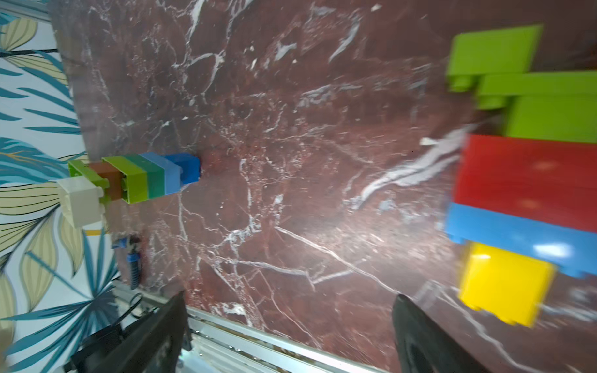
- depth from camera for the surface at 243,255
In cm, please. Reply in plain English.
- It's 30.0 cm away.
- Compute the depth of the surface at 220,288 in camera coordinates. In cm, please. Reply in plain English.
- 34.4 cm.
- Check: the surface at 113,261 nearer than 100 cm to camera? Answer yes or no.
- yes
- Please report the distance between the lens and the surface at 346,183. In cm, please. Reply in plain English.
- The surface at 346,183 sits about 20.5 cm away.
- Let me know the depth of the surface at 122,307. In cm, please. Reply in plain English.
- Depth: 62.3 cm.
